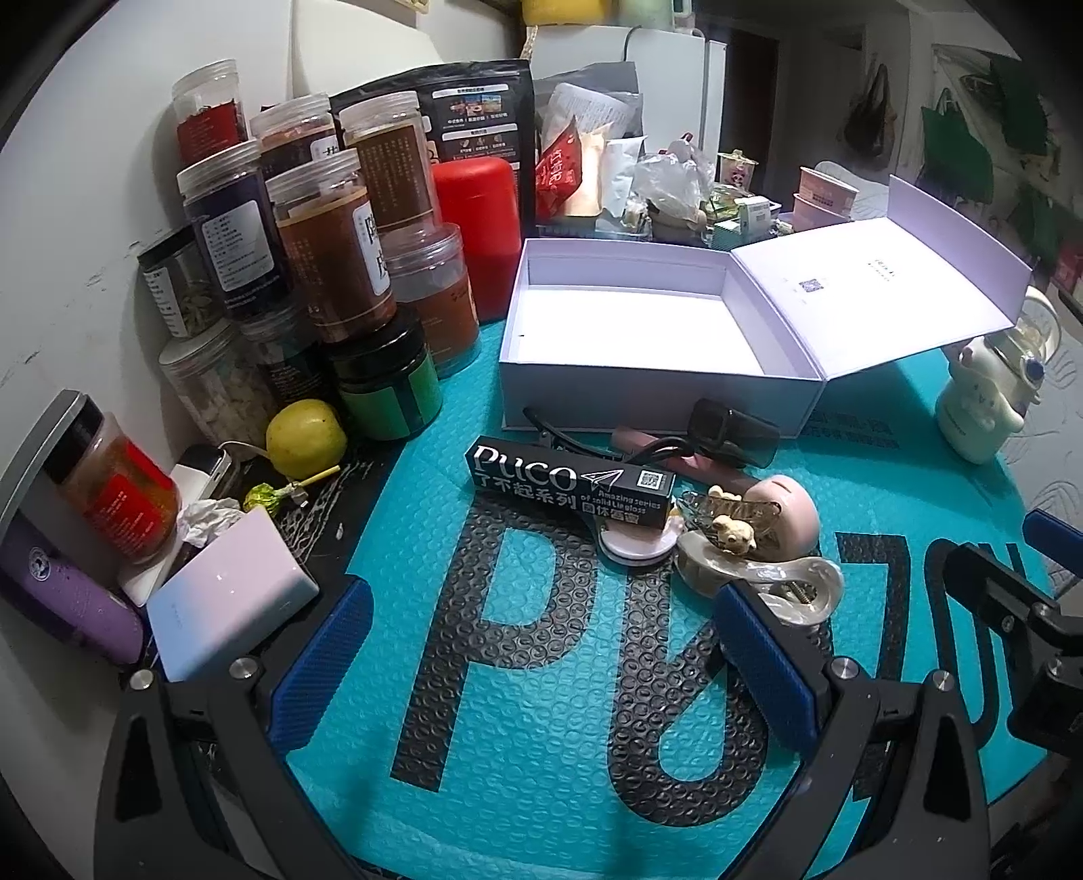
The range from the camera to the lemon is 23.8cm.
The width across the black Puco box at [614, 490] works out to 3.0cm.
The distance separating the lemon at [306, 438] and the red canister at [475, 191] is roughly 23.5cm.
